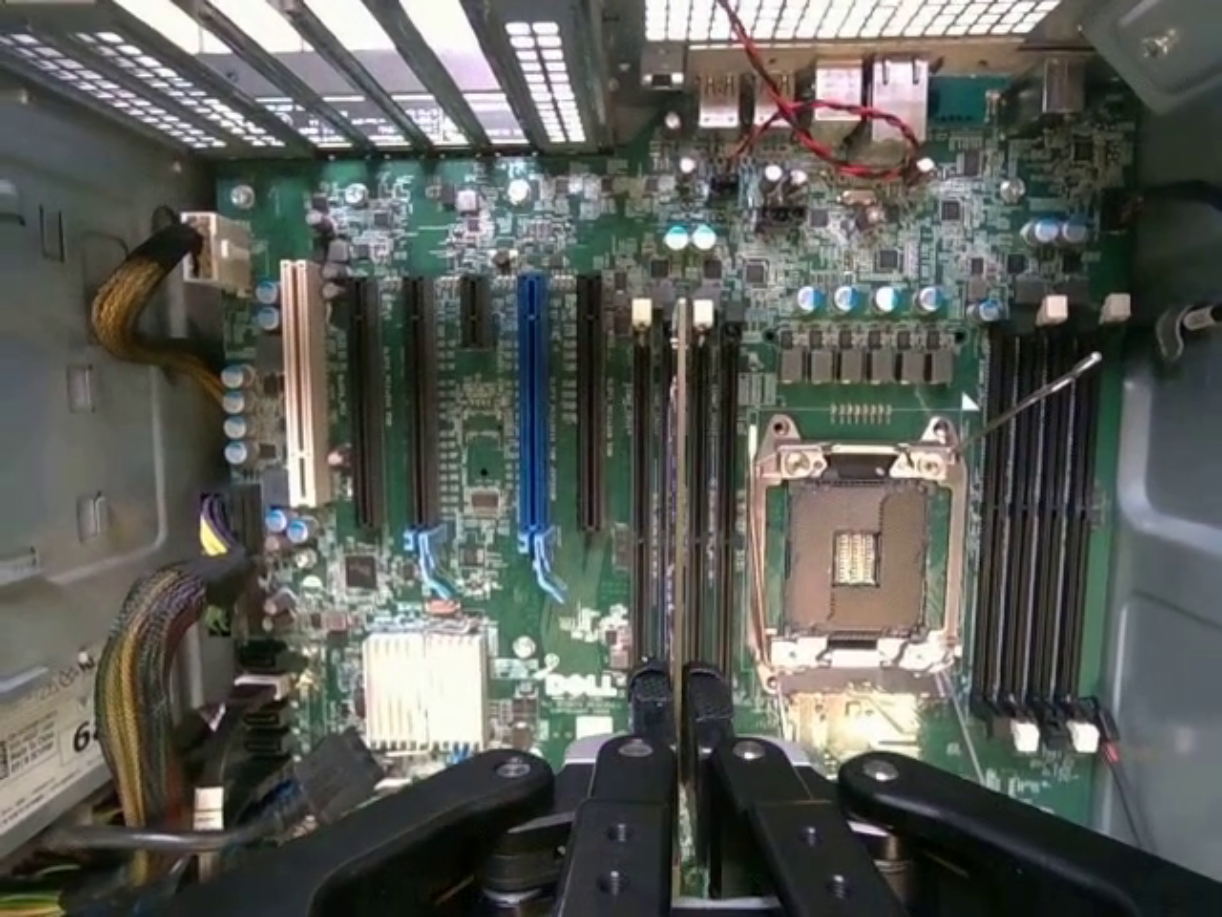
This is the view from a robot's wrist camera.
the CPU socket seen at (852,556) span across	7.7 centimeters
